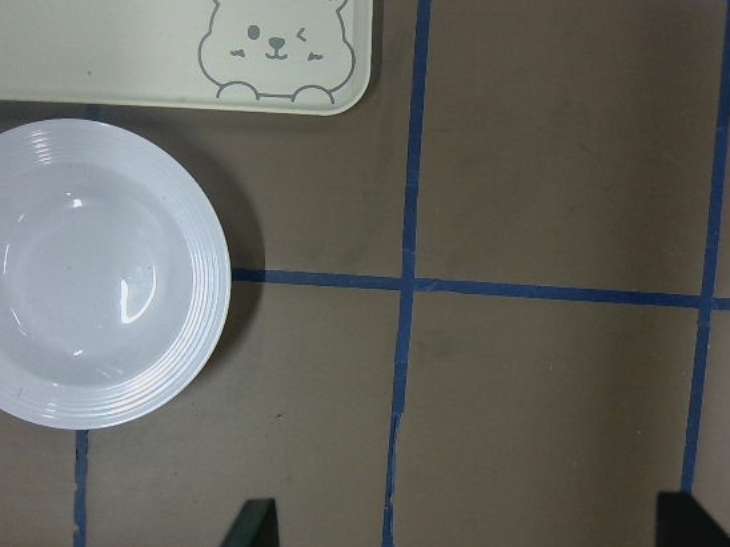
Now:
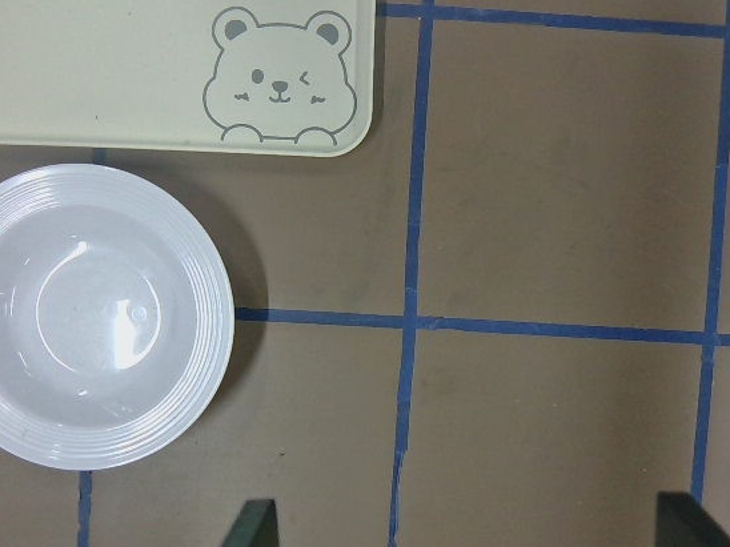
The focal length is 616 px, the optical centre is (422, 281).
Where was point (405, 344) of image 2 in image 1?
[402, 305]
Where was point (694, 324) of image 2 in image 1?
[691, 287]
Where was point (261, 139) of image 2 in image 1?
[257, 96]
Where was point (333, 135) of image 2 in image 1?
[331, 93]
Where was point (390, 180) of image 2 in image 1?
[389, 140]
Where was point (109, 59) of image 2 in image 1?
[103, 13]
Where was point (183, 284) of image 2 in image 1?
[179, 243]
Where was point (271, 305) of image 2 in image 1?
[268, 266]
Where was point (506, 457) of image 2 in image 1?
[503, 418]
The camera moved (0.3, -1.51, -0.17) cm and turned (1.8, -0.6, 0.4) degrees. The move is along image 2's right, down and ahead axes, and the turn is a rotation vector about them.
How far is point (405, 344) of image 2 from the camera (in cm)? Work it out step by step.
Same point in image 1: (402, 305)
Lens distortion: small
With the camera's turn undone = (402, 305) rotated by (-1.8, 0.6, -0.4) degrees = (409, 325)
Parallax in y = 325 - 344 = -19 px
Pixels from centre = 325 - 281 = 44 px
Depth = (focal length * move down - pixels from centre * move ahead) / parallax = (616 * (-1.51) - 44 * (-0.17)) / (-19) = (-930.16 - (-7.48)) / (-19) = -922.68 / (-19) = 48.6 cm
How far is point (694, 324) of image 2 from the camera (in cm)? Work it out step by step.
Same point in image 1: (691, 287)
Lens distortion: small
With the camera's turn undone = (691, 287) rotated by (-1.8, 0.6, -0.4) degrees = (699, 305)
Parallax in y = 305 - 324 = -19 px
Pixels from centre = 305 - 281 = 24 px
Depth = (focal length * move down - pixels from centre * move ahead) / parallax = (616 * (-1.51) - 24 * (-0.17)) / (-19) = (-930.16 - (-4.08)) / (-19) = -926.08 / (-19) = 48.7 cm
